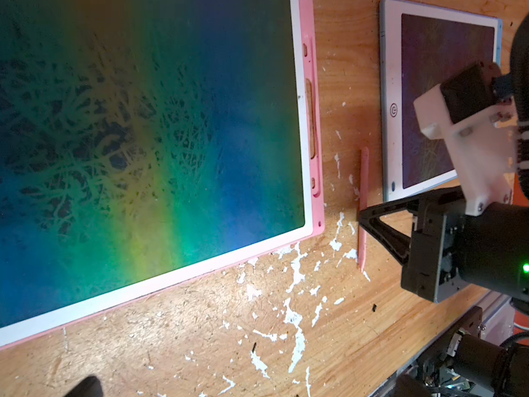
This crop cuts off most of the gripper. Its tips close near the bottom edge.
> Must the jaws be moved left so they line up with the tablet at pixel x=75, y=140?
Yes
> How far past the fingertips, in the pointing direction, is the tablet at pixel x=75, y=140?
96 mm
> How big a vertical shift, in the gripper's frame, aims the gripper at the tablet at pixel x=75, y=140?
Up by 57 mm
